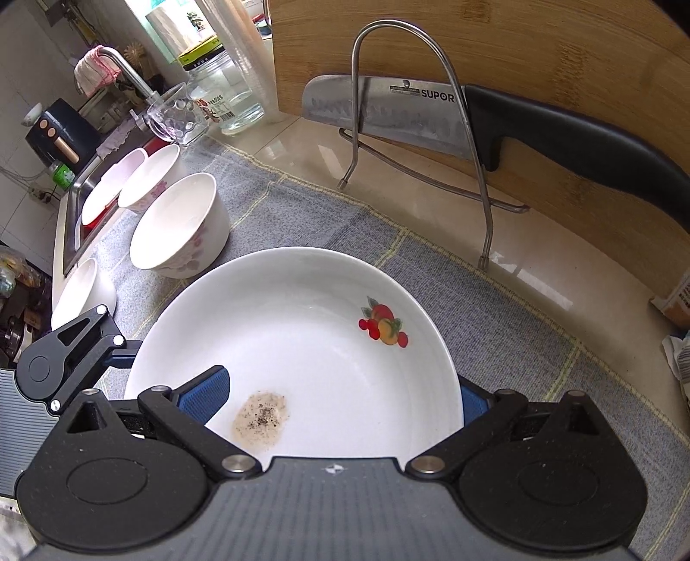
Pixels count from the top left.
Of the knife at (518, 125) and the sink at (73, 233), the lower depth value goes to the knife.
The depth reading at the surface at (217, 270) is 0.154 m.
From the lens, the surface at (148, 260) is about 0.260 m away.
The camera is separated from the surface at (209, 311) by 0.158 m.
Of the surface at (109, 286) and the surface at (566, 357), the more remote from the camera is the surface at (109, 286).
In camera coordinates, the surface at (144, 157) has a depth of 0.543 m.
